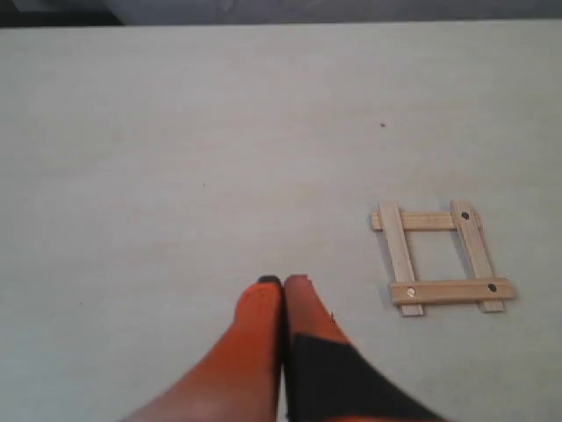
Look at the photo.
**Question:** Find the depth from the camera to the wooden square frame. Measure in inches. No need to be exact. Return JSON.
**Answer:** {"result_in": 15}

